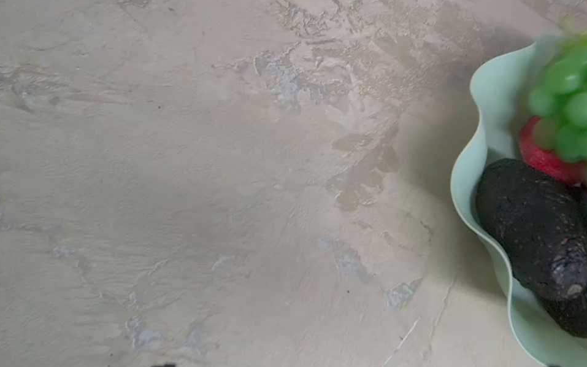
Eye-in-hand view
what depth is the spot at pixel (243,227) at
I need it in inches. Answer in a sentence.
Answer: In camera coordinates, the spot at pixel (243,227) has a depth of 9.7 inches.
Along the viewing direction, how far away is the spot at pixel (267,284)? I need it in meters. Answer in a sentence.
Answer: From where the picture was taken, the spot at pixel (267,284) is about 0.239 meters away.
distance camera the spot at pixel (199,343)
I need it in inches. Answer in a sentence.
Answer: The depth of the spot at pixel (199,343) is 8.8 inches.
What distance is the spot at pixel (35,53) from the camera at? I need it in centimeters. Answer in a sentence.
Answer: Seen from the camera, the spot at pixel (35,53) lies at a depth of 25.3 centimeters.
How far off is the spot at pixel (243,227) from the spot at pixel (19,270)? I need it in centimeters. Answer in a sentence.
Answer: A straight line from the spot at pixel (19,270) to the spot at pixel (243,227) would be 10.4 centimeters long.
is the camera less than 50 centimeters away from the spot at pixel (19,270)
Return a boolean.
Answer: True
